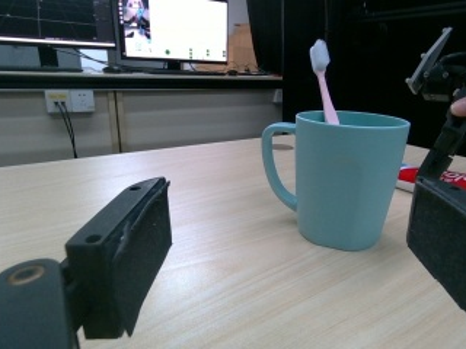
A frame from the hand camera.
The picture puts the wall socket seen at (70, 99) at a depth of 1.26 metres.
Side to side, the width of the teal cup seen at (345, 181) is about 0.11 metres.
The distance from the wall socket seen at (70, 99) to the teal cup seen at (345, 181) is 1.35 metres.
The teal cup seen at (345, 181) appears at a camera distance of 0.23 metres.
